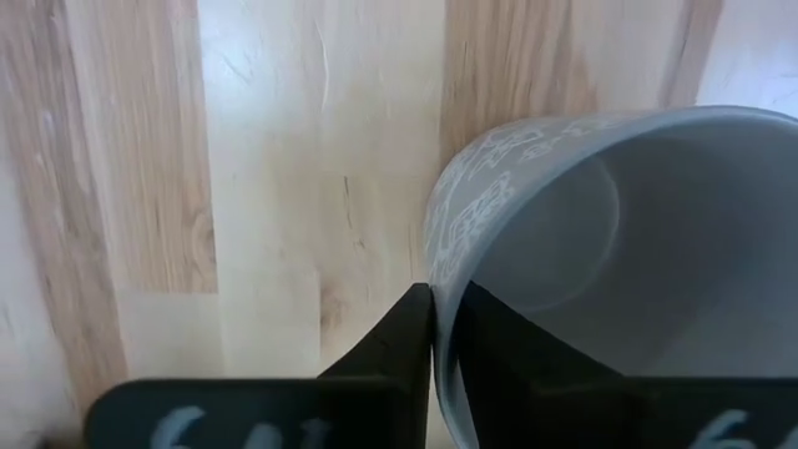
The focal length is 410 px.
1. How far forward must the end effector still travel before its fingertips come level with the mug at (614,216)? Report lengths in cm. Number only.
6.0
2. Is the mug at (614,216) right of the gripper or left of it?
right
